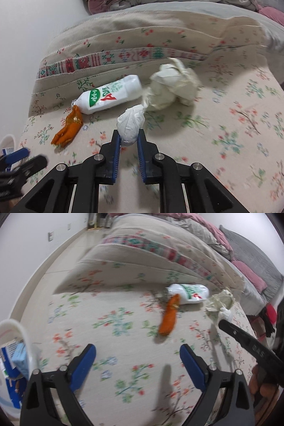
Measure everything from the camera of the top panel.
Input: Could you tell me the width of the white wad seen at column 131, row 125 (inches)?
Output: about 1.1 inches
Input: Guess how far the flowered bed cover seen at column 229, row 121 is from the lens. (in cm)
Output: about 12.2 centimetres
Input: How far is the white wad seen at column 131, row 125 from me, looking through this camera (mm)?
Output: about 118 millimetres
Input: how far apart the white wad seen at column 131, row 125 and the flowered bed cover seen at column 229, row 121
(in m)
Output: about 0.128 metres
